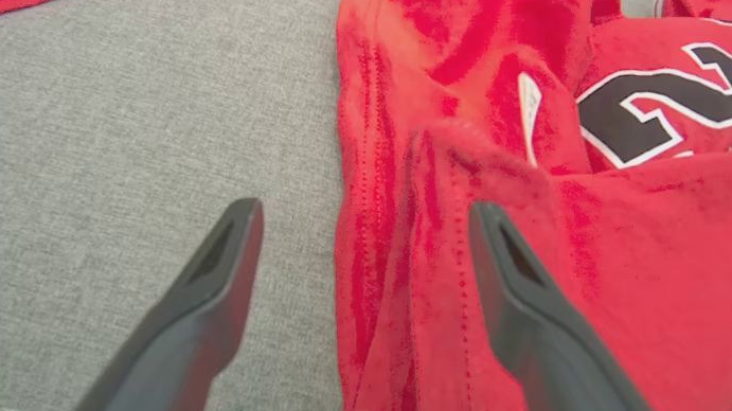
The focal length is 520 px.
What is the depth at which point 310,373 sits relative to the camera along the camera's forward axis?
0.155 metres

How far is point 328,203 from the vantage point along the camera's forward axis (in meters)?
0.182

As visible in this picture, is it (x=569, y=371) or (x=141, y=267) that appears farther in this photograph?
(x=141, y=267)

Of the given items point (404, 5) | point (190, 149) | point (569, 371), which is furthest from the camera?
point (404, 5)

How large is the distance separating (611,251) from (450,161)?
74mm

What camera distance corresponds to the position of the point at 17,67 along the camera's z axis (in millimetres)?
189

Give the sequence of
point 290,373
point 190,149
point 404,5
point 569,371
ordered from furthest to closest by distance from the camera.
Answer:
point 404,5 > point 190,149 > point 290,373 > point 569,371

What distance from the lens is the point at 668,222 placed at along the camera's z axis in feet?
0.603

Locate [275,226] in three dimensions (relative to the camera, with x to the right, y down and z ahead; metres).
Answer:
(-0.030, 0.007, 0.174)

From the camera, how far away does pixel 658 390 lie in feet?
0.518

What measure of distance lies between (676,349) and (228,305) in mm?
148

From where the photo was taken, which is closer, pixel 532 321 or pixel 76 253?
pixel 532 321

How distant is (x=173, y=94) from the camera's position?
19.6 cm

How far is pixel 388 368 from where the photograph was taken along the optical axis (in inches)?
5.34

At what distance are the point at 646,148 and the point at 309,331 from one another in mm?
144

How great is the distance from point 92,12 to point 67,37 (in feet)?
0.064

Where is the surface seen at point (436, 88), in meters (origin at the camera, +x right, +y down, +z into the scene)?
(0.028, -0.046, 0.203)

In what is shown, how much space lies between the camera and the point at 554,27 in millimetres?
213

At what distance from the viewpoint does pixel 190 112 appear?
7.57 inches

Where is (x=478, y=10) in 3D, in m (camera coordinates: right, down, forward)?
(0.049, -0.084, 0.221)

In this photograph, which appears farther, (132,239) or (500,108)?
(500,108)

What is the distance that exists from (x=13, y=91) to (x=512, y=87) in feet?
0.615

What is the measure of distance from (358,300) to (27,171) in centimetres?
11.8
